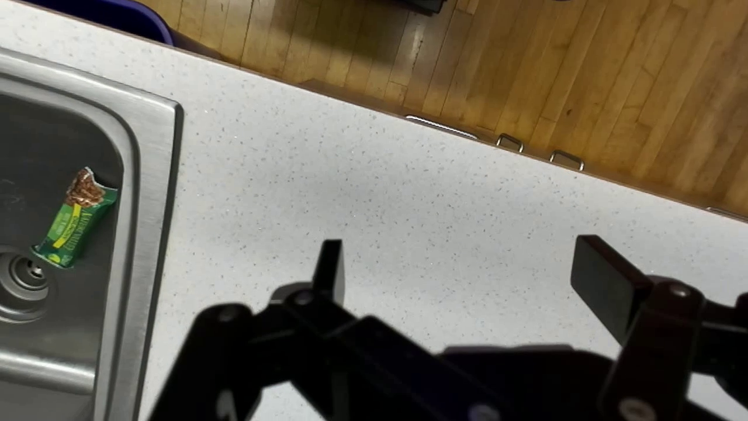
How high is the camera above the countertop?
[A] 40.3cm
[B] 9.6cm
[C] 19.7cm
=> [A]
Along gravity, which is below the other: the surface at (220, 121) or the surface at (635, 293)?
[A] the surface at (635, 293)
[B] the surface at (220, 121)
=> [B]
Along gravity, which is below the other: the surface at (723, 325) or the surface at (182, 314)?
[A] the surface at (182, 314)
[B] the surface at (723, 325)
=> [A]
